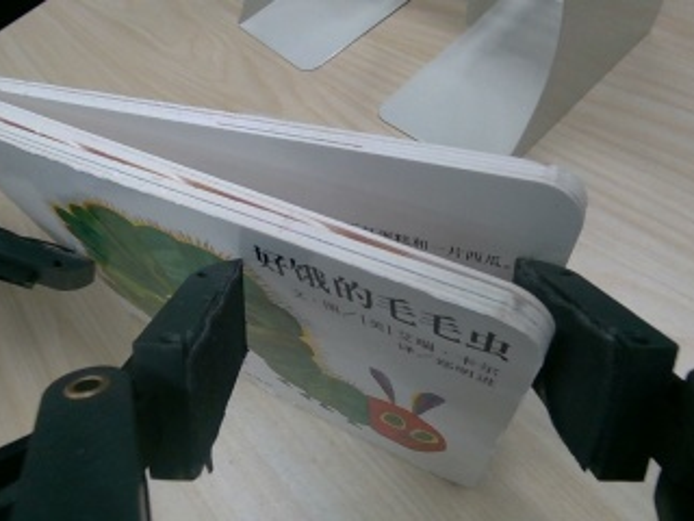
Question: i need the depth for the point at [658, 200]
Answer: 0.214 m

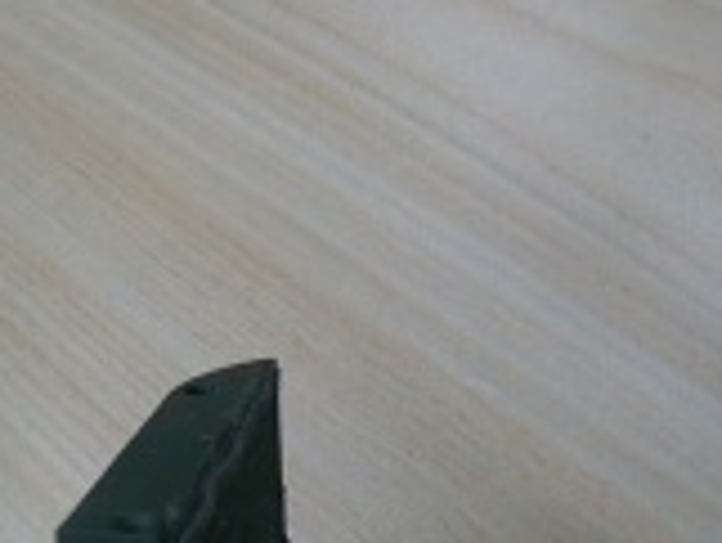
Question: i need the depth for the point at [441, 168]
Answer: 0.171 m

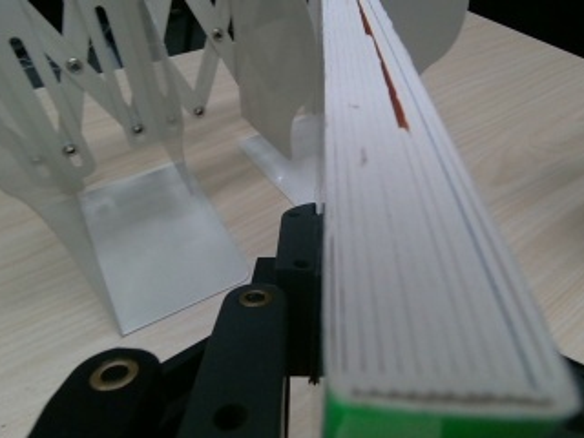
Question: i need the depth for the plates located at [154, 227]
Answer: 0.289 m

